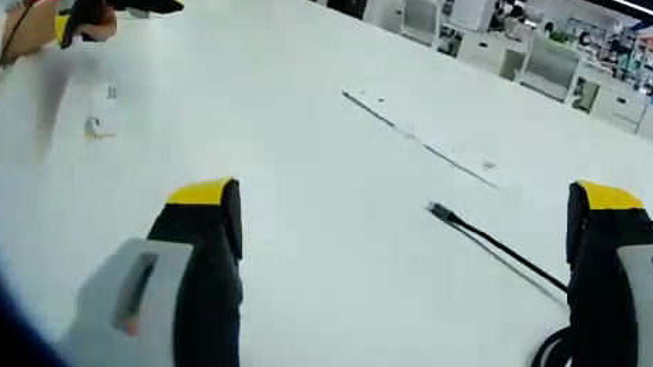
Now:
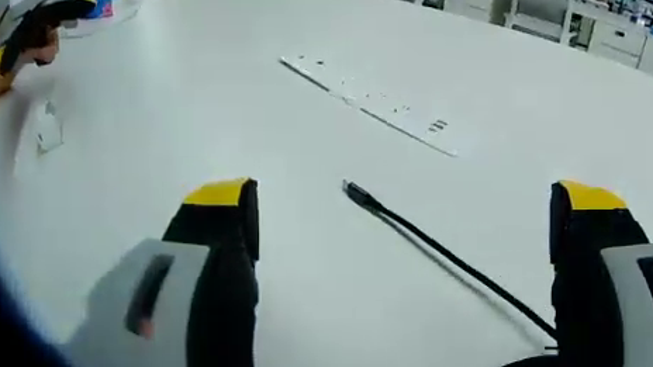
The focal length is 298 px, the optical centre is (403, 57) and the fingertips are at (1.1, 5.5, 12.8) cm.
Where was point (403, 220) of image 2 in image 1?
[481, 232]
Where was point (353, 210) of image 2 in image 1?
[433, 224]
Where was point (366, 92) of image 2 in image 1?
[427, 131]
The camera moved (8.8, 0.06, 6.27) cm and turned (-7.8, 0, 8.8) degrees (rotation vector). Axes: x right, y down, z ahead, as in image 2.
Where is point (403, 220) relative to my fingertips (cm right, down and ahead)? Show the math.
Same point in image 1: (481, 232)
Lens distortion: too large to triangulate
Depth by eye ≈ 18.1 cm
Right of the camera ≈ 0.0 cm
Down from the camera ≈ 11.1 cm
Offset = (right, down, depth) − fingertips = (0.0, 11.1, 18.1) − (1.1, 5.5, 12.8) = (-1.1, 5.6, 5.3) cm
Would the fingertips close on that exact spot? no
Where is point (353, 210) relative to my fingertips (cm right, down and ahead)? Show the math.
Same point in image 1: (433, 224)
Lens distortion: too large to triangulate
Depth by eye ≈ 19.2 cm
Right of the camera ≈ -3.6 cm
Down from the camera ≈ 11.0 cm
Offset = (right, down, depth) − fingertips = (-3.6, 11.0, 19.2) − (1.1, 5.5, 12.8) = (-4.7, 5.5, 6.4) cm
Would the fingertips close on that exact spot? no
